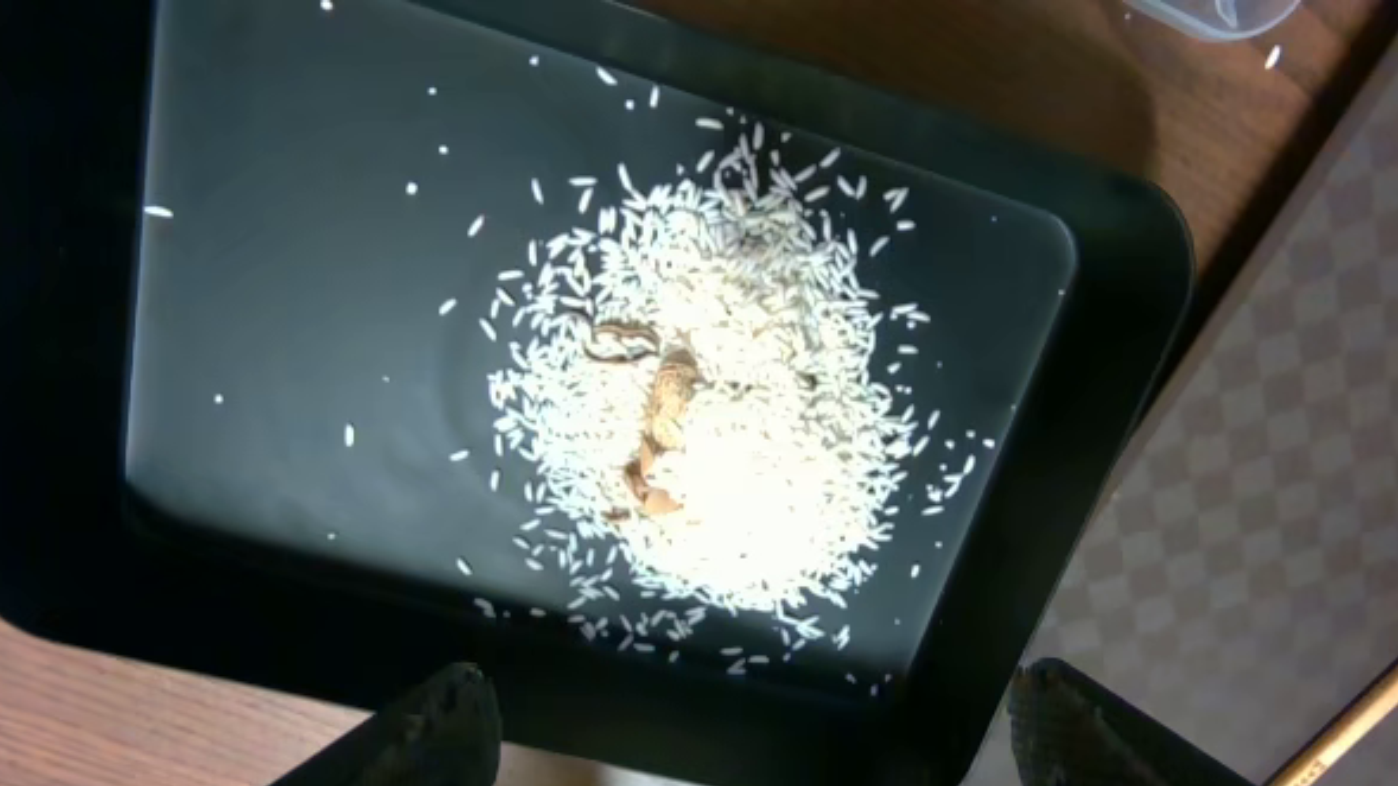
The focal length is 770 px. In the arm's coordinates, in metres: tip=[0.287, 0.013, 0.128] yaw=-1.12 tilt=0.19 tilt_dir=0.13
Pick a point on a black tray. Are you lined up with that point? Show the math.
Black tray: pixel (181, 573)
Spot straight below the gripper: (718, 421)
Error right in the image ≈ -0.160 m
Error up in the image ≈ -0.047 m
Image right, in the arm's axes = (cos(yaw), sin(yaw)) = (cos(-1.12), sin(-1.12)) = (0.436, -0.900)
Image up, in the arm's axes = (-sin(yaw), cos(yaw)) = (0.900, 0.436)
Move = error right * image right + error up * image up = -0.160 * (0.436, -0.900) + (-0.047) * (0.900, 0.436) = (-0.112, 0.124) m
New position = tip + move = (0.287, 0.013) + (-0.112, 0.124) = (0.175, 0.137) m
Length of the move = sqrt((-0.112)^2 + 0.124^2) = 0.167 m
Lined up (within 0.02 m)? 0.167 >= 0.02, so no
